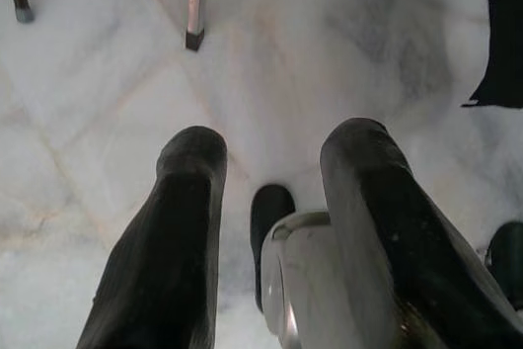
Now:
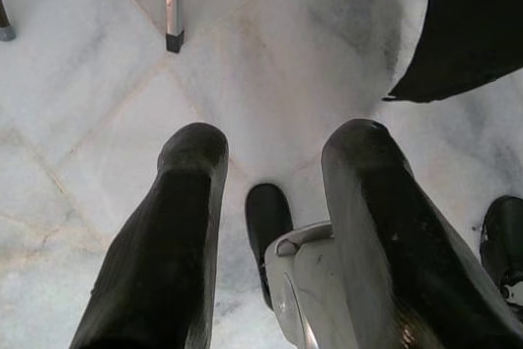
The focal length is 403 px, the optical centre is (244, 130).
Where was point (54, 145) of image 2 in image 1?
[61, 129]
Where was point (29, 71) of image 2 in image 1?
[43, 54]
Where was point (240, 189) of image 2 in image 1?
[241, 188]
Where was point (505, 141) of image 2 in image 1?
[518, 164]
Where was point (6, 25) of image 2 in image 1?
[25, 7]
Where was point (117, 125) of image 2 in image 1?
[124, 114]
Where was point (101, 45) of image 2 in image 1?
[115, 34]
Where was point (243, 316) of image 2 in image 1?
[232, 318]
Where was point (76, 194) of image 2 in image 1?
[77, 179]
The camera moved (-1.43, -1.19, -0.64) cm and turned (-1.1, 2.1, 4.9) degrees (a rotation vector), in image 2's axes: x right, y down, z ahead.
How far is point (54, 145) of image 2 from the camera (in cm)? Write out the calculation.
Same point in image 1: (61, 129)
Lens distortion: small
Without the rotation = (61, 129) rotated by (1.1, -2.1, -4.9) degrees = (43, 138)
Shift in x = 43 − 54 = -11 px
Pixels from centre = 43 − 244 = -201 px
Depth = (focal length × move right − pixels from centre × move ahead) ÷ shift = (403 × (-1.43) − (-201) × (-0.64)) ÷ (-11) = (-576.29 − 128.64) ÷ (-11) = -704.93 ÷ (-11) = 64.1 cm
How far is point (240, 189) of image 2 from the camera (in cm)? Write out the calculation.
Same point in image 1: (241, 188)
Lens distortion: small
Without the rotation = (241, 188) rotated by (1.1, -2.1, -4.9) degrees = (231, 181)
Shift in x = 231 − 240 = -9 px, too small to triangulate
Estimated depth ≈ 61.7 cm
